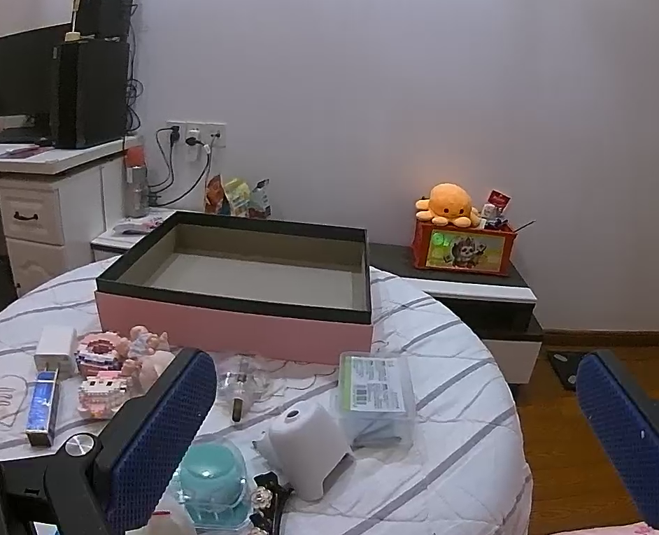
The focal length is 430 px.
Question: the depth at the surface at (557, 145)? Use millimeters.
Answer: approx. 1397 millimeters

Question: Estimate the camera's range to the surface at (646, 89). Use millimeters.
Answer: approx. 1246 millimeters

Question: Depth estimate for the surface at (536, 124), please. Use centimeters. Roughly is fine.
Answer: approx. 138 centimeters

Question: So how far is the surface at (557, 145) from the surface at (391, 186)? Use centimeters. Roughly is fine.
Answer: approx. 65 centimeters

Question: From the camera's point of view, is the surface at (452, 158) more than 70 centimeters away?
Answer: yes

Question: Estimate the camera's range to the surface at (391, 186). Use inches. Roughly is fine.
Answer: approx. 60 inches

